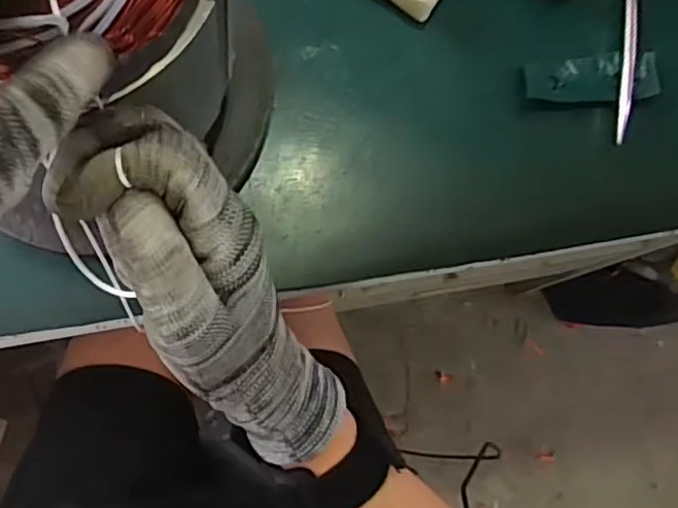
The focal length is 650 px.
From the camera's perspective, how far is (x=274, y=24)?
382 millimetres

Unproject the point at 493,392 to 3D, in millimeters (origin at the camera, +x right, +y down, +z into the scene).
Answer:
(232, 218, 1103)

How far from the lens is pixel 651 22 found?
406mm

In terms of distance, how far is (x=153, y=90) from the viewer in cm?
31.4

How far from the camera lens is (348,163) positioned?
38.6 cm

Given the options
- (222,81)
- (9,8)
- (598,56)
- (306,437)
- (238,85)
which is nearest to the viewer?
(9,8)

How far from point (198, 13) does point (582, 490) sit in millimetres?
1072

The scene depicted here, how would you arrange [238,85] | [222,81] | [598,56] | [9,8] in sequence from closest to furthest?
[9,8] < [222,81] < [238,85] < [598,56]

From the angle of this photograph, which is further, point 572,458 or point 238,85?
point 572,458

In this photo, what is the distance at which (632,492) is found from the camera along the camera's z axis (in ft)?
3.774

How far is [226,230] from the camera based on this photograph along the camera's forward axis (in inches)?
8.66

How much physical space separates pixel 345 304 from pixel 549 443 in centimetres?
55.8

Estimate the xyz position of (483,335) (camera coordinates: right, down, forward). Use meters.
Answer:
(0.221, 0.129, 1.113)

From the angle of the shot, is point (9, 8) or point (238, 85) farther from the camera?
point (238, 85)

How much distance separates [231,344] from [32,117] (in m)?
0.106

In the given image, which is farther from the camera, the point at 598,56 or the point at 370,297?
the point at 370,297

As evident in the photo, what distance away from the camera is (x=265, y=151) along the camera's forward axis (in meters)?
0.371

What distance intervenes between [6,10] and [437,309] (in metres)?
0.975

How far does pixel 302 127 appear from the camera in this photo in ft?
1.242

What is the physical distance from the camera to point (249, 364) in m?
0.242

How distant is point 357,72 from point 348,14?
3.6cm

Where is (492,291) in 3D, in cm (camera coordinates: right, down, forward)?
(23.4, 5.8, 111.4)

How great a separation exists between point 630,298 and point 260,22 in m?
0.750
